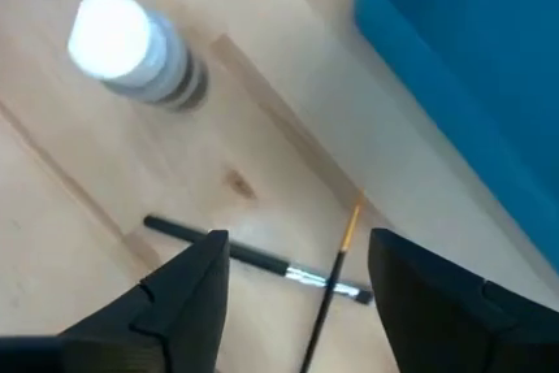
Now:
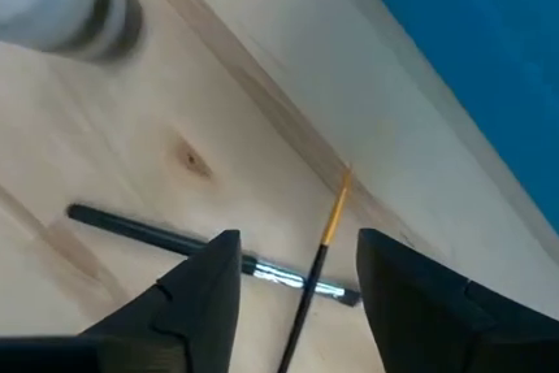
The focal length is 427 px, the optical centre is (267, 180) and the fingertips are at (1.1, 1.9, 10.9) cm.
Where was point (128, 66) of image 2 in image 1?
[194, 112]
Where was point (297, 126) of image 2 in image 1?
[320, 158]
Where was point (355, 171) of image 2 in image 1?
[365, 192]
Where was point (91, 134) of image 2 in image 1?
[165, 163]
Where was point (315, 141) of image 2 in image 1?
[334, 168]
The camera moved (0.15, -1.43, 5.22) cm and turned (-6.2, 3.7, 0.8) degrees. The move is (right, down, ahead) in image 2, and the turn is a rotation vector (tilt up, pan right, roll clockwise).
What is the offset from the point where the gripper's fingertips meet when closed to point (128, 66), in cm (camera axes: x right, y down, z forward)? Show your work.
Same point in image 1: (194, 112)
Lens distortion: small
Corrected for the turn = (194, 112) rotated by (6.2, -3.7, -0.8) degrees = (162, 64)
Parallax in x = 162 − 128 = 34 px
Pixels from centre = 162 − 267 = -105 px
Depth = (focal length × move right − pixels from centre × move ahead) ÷ parallax = (427 × 0.15 − (-105) × 5.22) ÷ 34 = (64.05 − (-548.1)) ÷ 34 = 612.15 ÷ 34 = 18.0 cm
Right of the camera = (x − centre x) × depth ÷ focal length = (128 − 267) × 18.0 ÷ 427 = -5.9 cm
Down from the camera = (y − centre y) × depth ÷ focal length = (66 − 180) × 18.0 ÷ 427 = -4.8 cm
Offset = (right, down, depth) − fingertips = (-5.9, -4.8, 18.0) − (1.1, 1.9, 10.9) = (-7.0, -6.7, 7.1) cm
If I closed now, would that point be between the fingertips? no
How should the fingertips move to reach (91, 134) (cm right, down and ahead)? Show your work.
Same point in image 1: (165, 163)
Lens distortion: small
Corrected for the turn = (165, 163) rotated by (6.2, -3.7, -0.8) degrees = (134, 117)
Parallax in x = 134 − 91 = 43 px
Pixels from centre = 134 − 267 = -133 px
Depth = (focal length × move right − pixels from centre × move ahead) ÷ parallax = (427 × 0.15 − (-133) × 5.22) ÷ 43 = (64.05 − (-694.26)) ÷ 43 = 758.31 ÷ 43 = 17.6 cm
Right of the camera = (x − centre x) × depth ÷ focal length = (91 − 267) × 17.6 ÷ 427 = -7.3 cm
Down from the camera = (y − centre y) × depth ÷ focal length = (134 − 180) × 17.6 ÷ 427 = -1.9 cm
Offset = (right, down, depth) − fingertips = (-7.3, -1.9, 17.6) − (1.1, 1.9, 10.9) = (-8.4, -3.8, 6.7) cm
If I closed now, would that point be between the fingertips? no
